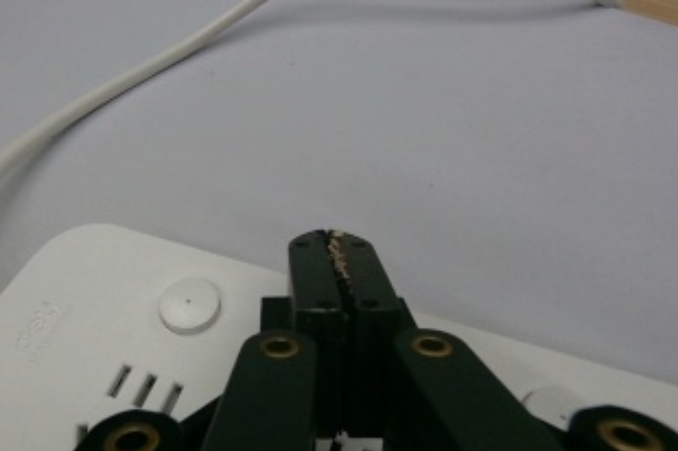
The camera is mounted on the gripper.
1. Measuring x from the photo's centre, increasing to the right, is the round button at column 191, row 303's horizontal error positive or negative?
negative
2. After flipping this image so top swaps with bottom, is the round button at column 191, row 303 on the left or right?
left
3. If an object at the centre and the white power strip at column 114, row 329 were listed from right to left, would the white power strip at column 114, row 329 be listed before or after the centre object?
after
